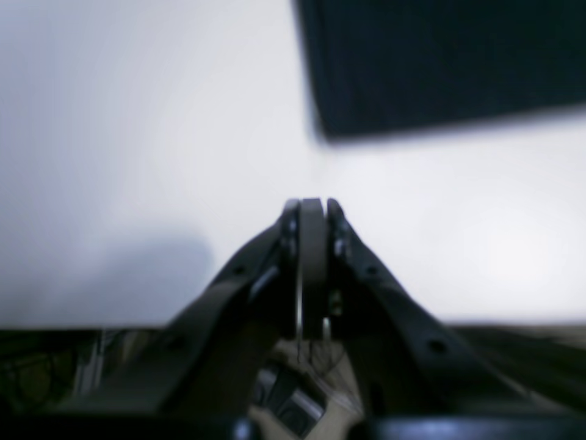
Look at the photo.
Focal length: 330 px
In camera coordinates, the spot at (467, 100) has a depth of 0.193 m.
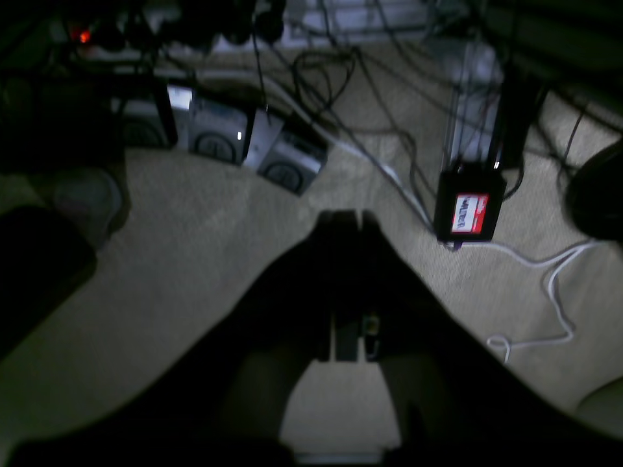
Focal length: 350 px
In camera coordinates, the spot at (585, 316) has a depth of 0.830 m.
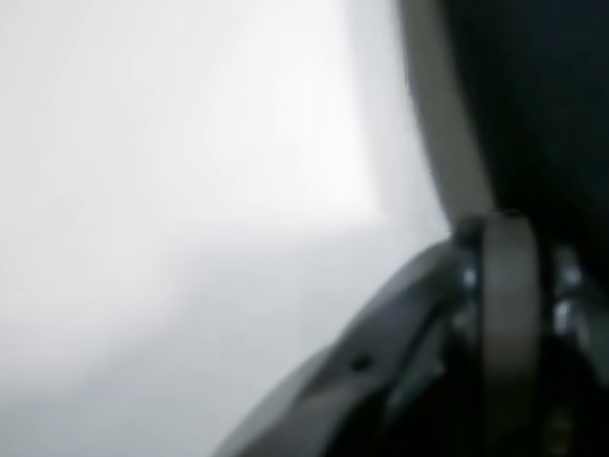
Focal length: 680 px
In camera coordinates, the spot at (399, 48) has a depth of 0.123 m.
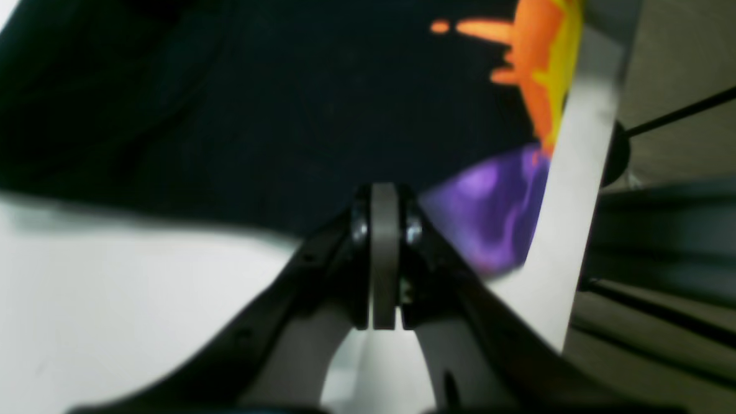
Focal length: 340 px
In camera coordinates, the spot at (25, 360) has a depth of 0.164 m.
